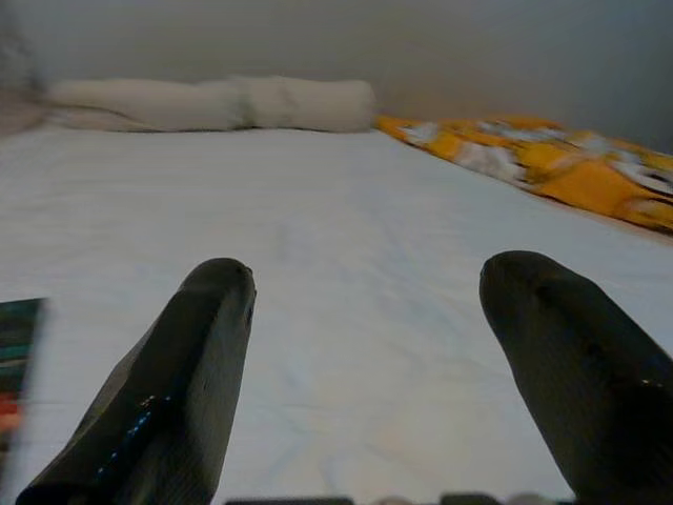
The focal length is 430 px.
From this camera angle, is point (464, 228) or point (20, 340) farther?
point (464, 228)

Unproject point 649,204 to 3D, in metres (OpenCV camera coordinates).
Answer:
(0.464, -0.065, 0.636)

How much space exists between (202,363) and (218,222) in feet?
1.804

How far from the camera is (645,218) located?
0.643 metres

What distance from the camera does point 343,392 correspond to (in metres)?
0.318

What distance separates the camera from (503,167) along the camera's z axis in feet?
2.765

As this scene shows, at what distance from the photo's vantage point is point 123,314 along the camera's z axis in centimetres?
39.0

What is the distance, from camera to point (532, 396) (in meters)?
0.085

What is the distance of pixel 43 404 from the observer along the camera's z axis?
0.291 meters

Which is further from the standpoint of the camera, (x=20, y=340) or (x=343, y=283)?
(x=343, y=283)

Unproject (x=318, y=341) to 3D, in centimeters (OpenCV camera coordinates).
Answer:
(-1.6, 8.0, 37.1)

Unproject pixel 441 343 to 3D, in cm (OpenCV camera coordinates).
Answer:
(9.1, 8.4, 37.6)

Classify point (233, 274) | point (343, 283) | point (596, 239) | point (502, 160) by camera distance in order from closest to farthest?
point (233, 274), point (343, 283), point (596, 239), point (502, 160)

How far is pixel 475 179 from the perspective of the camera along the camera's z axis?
2.755 ft

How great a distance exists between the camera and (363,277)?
475mm

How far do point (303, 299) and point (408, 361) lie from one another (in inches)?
5.02

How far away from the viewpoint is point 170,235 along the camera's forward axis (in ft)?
1.795

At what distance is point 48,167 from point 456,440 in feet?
2.848

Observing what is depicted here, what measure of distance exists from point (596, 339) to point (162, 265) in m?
0.472

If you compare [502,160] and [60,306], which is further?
[502,160]

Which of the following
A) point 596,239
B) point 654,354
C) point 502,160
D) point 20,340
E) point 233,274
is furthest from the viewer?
point 502,160

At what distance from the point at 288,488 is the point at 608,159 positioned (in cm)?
74.7
